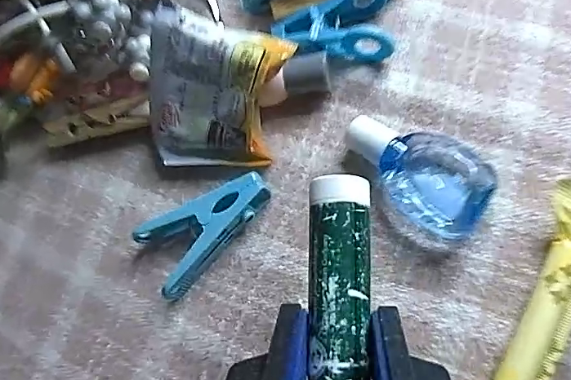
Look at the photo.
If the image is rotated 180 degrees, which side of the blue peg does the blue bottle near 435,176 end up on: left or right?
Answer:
left
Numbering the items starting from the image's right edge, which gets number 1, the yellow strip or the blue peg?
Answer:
the yellow strip
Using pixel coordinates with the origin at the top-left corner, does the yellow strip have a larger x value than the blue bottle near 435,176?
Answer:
yes
